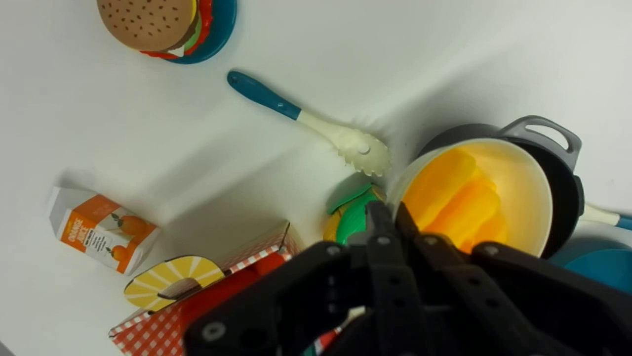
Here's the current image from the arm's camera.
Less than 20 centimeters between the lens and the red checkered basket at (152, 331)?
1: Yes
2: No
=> 2
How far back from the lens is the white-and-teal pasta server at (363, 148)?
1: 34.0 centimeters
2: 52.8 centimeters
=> 1
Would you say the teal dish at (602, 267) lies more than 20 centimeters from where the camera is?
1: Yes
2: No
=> 1
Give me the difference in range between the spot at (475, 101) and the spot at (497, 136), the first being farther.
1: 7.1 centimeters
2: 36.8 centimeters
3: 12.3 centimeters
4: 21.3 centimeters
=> 1
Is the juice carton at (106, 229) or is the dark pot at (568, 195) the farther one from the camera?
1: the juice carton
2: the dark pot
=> 1
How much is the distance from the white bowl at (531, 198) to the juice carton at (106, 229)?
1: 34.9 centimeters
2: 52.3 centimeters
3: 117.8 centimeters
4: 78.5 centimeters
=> 1
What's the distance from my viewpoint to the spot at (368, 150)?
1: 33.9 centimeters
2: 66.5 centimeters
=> 1
